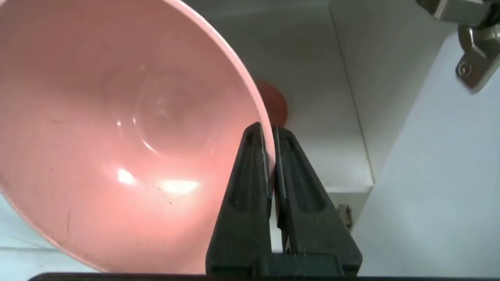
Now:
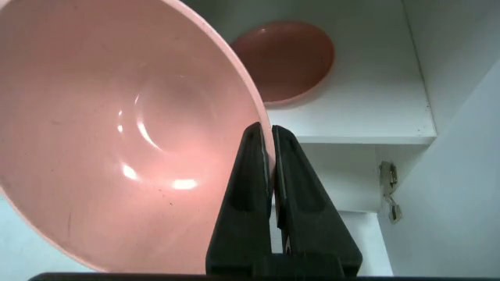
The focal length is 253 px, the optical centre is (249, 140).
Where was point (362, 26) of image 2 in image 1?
[312, 85]
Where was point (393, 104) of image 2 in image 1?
[338, 157]
